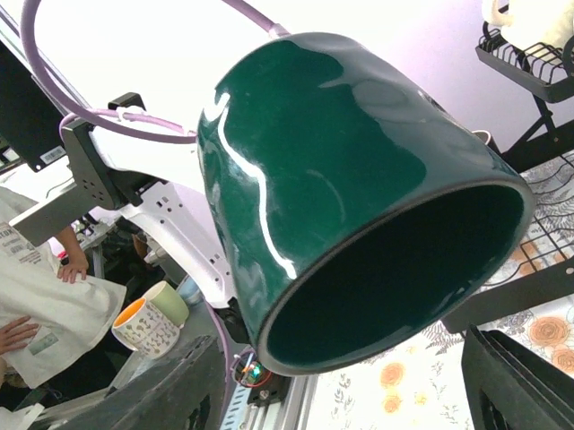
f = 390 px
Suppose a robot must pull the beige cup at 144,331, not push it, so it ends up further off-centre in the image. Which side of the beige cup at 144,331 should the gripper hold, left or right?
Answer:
Left.
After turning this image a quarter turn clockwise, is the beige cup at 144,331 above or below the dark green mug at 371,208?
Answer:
Above.
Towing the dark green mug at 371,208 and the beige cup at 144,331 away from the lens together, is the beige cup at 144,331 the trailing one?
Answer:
No.
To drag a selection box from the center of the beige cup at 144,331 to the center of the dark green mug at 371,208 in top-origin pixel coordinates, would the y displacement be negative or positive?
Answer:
Negative.
